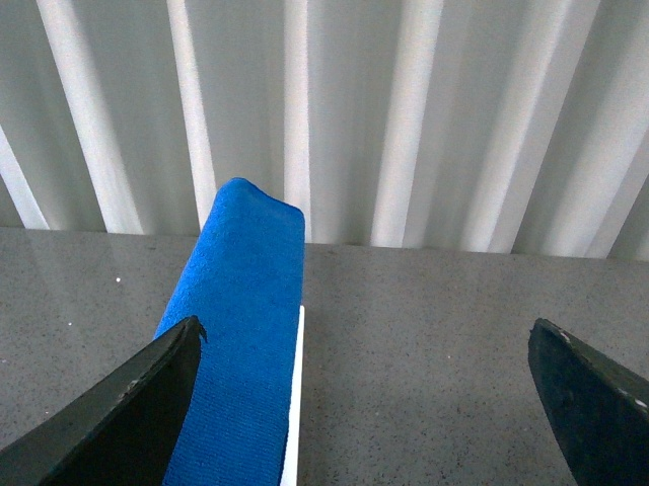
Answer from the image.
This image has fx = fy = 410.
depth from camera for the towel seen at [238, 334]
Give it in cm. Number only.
25.4
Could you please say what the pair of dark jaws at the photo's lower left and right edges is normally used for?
They are normally used for gripping and holding objects.
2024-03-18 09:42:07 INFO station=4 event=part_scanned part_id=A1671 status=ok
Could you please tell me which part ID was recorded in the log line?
A1671
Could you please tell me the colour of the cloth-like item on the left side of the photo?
Bright blue
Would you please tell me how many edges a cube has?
12 edges
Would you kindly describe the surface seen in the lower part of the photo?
It is a flat, dark grey surface with a few small pale specks.
